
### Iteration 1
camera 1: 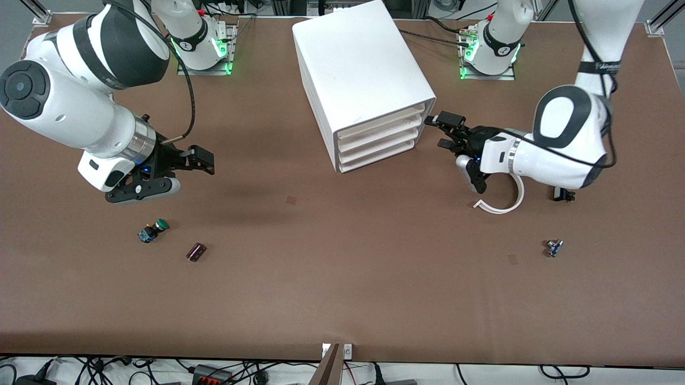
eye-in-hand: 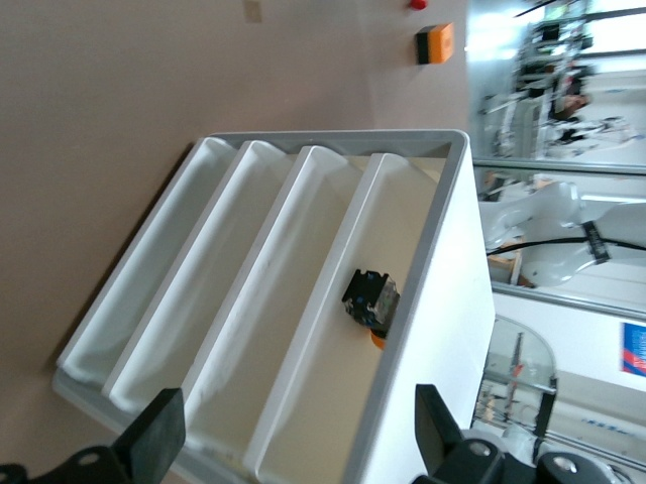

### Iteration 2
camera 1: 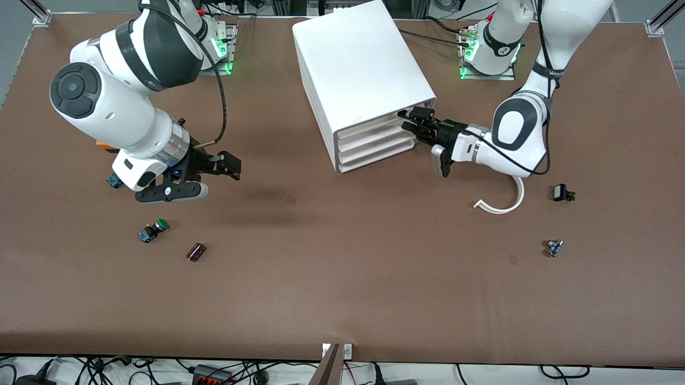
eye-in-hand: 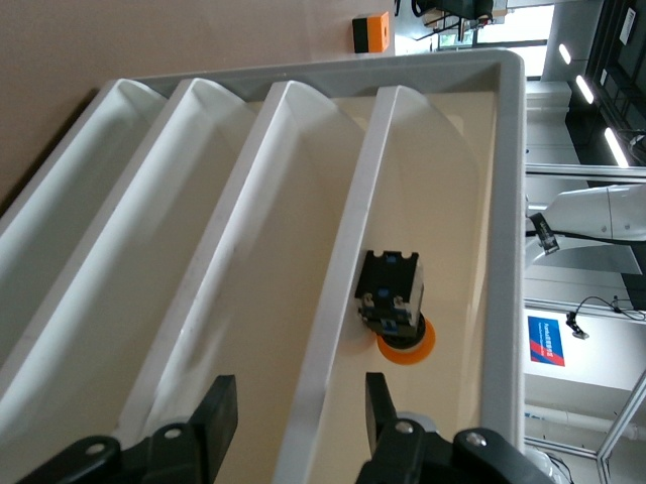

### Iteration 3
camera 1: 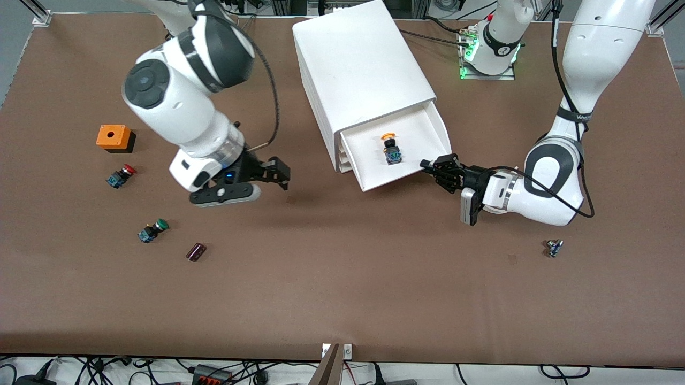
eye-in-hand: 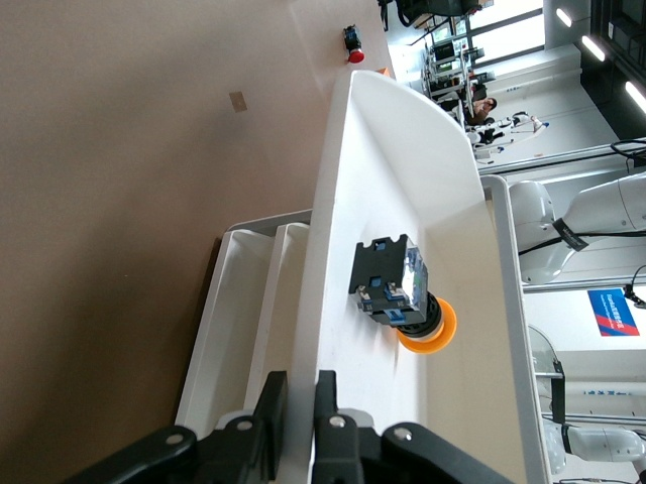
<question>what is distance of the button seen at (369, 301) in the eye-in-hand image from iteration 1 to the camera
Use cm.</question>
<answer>30.2cm</answer>
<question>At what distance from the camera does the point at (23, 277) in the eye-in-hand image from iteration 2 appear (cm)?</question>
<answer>22.9cm</answer>
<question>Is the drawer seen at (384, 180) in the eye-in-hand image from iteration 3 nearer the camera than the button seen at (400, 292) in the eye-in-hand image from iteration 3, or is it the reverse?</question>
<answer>the button</answer>
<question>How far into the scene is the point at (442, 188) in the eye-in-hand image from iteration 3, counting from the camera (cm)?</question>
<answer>31.0cm</answer>
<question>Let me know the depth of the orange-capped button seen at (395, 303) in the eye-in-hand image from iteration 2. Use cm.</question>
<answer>20.0cm</answer>
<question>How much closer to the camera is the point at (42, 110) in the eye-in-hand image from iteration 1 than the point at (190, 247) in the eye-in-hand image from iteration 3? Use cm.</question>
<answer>8.2cm</answer>
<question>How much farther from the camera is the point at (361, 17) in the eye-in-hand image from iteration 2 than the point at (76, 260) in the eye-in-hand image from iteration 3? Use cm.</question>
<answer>56.0cm</answer>
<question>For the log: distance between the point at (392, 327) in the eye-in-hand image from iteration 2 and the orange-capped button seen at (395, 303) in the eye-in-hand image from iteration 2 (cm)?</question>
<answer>2.4cm</answer>
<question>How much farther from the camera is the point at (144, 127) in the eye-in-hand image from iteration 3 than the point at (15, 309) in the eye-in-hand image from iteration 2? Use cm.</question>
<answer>12.5cm</answer>
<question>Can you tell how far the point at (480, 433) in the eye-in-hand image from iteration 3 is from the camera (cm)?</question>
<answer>25.7cm</answer>
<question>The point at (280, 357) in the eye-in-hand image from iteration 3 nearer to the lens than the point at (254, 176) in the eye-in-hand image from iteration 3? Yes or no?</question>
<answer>yes</answer>
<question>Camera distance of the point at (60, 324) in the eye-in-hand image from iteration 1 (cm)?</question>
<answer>33.4cm</answer>
